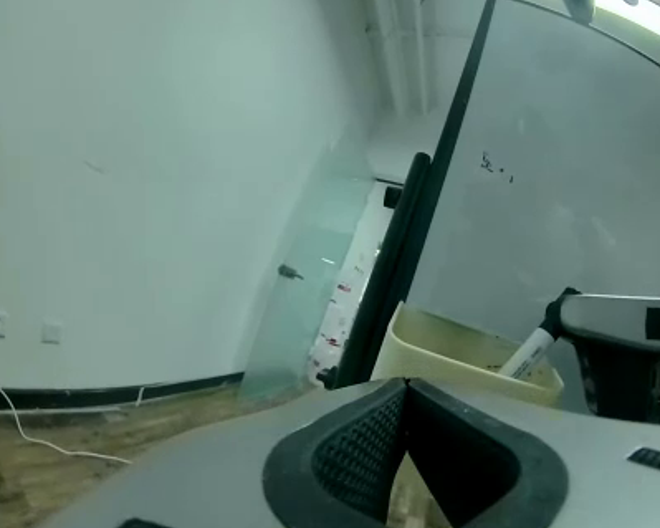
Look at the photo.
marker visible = yes
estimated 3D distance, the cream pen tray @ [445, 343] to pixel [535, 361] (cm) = 6
